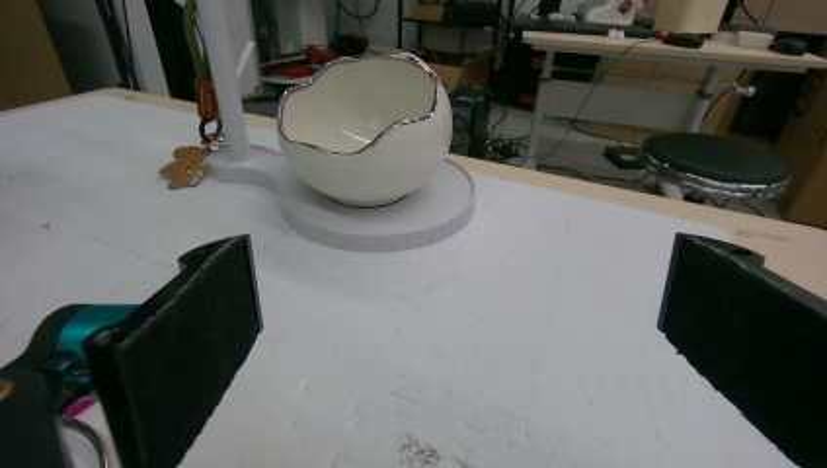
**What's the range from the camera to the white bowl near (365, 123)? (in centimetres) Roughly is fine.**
37 centimetres.

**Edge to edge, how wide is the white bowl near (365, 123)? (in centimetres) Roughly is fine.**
12 centimetres.

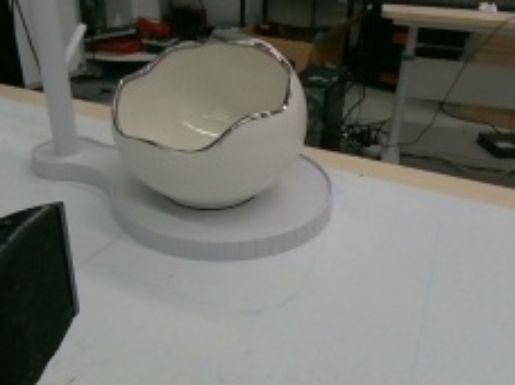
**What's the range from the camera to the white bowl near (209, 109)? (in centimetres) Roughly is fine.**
39 centimetres.

